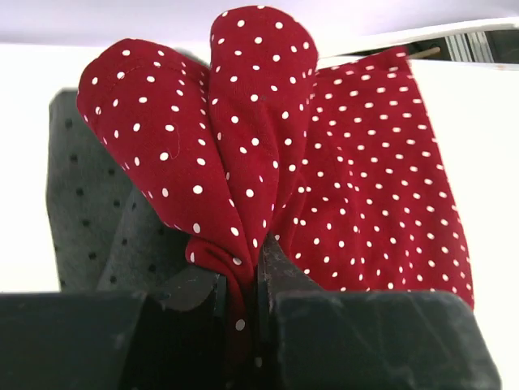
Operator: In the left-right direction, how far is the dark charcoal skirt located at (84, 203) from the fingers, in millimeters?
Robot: Left by 95 millimeters
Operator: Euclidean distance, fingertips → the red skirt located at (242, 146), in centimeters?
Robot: ~5.1 centimeters
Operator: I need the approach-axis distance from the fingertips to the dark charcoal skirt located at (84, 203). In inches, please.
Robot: ~1.2 inches
